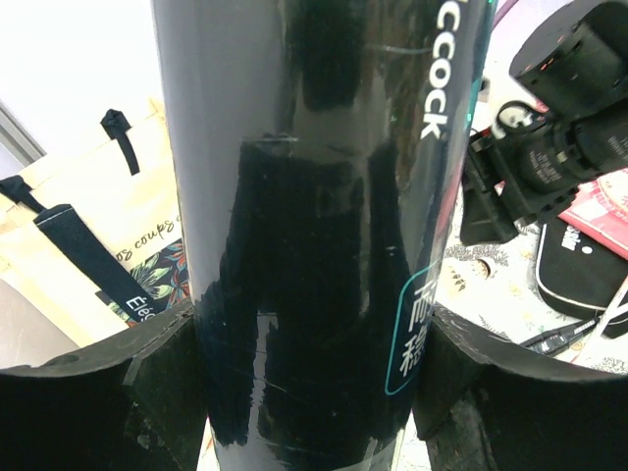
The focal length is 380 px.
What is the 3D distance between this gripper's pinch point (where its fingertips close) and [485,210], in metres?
0.265

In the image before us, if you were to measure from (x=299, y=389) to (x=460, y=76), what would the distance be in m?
0.070

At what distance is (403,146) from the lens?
0.065 m

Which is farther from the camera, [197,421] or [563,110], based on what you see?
[563,110]

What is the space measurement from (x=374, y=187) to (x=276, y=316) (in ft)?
0.104

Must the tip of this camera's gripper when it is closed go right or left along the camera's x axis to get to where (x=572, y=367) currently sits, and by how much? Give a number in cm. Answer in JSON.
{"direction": "right", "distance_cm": 4.8}

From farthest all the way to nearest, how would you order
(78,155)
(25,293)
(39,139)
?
(39,139) > (78,155) > (25,293)

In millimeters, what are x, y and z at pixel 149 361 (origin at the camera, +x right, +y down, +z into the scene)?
(-34, 25, 78)

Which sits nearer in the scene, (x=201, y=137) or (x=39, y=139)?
(x=201, y=137)

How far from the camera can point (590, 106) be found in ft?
0.809

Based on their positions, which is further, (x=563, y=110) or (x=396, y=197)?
(x=563, y=110)

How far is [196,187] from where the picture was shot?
74 millimetres

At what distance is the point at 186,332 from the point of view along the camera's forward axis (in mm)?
99

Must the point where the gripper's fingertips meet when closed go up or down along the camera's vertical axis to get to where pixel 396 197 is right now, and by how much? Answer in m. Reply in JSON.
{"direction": "up", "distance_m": 0.027}

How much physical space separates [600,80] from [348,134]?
25.7 cm

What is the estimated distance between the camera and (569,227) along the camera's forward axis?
0.503m

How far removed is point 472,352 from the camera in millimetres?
79

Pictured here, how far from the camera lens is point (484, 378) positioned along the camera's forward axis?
2.69 inches

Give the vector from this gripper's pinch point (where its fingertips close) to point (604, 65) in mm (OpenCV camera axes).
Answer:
(179, -126, 82)

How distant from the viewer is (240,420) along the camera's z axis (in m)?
0.095

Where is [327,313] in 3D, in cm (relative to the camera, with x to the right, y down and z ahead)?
(0.2, 1.5, 7.5)

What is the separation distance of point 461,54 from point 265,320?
60mm

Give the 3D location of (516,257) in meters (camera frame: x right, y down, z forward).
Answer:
(0.269, 0.025, 0.508)

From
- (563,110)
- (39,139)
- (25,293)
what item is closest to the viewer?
(563,110)

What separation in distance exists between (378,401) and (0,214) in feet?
1.607

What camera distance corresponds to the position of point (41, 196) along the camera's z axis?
0.531m

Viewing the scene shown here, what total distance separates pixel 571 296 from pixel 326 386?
455mm
